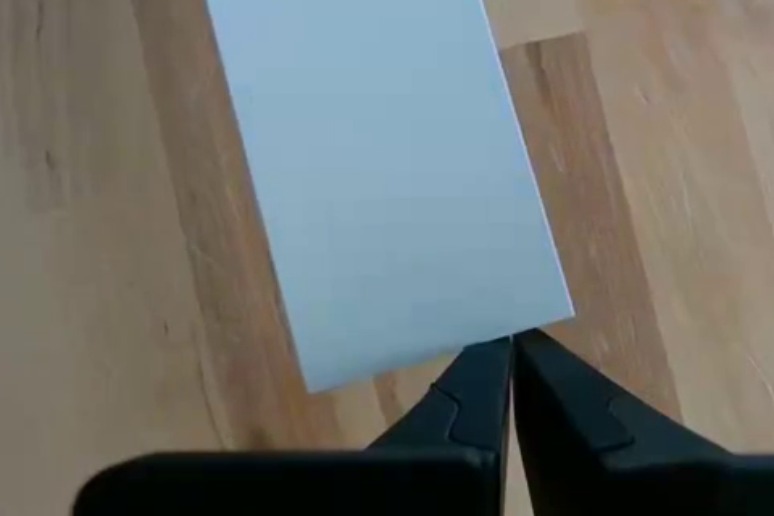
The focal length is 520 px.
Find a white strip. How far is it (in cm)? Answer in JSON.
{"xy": [418, 263], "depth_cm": 9.2}
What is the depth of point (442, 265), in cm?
9.2
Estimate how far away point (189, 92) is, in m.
0.156
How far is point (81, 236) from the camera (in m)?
0.151
